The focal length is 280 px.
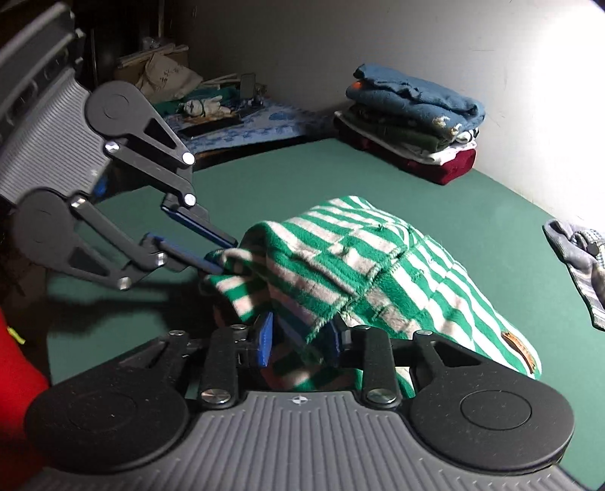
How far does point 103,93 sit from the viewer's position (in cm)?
12.5

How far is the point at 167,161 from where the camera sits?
0.162 metres

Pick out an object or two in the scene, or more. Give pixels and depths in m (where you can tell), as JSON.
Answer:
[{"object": "striped garment", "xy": [377, 264]}, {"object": "table", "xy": [302, 173], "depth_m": 0.457}, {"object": "patterned cloth", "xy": [271, 128], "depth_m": 0.672}, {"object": "brown tag", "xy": [520, 349]}]

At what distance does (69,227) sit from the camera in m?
0.118

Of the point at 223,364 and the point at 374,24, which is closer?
the point at 223,364

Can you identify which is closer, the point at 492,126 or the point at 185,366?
the point at 185,366

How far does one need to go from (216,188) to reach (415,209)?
0.301 m

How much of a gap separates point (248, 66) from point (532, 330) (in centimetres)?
130.7

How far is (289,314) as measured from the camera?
0.438 ft

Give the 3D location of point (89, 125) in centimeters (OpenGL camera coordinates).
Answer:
(-12.8, 7.2, -12.3)

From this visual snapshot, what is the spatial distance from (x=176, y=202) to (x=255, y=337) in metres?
0.112

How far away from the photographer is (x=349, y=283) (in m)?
0.130

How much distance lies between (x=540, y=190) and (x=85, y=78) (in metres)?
3.442

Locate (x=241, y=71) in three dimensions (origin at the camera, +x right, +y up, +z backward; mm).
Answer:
(-274, 799, -1103)

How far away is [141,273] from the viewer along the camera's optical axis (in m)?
0.149

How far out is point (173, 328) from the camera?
0.223m

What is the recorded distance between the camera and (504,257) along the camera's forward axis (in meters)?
0.319

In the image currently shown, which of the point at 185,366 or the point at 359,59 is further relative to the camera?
the point at 359,59
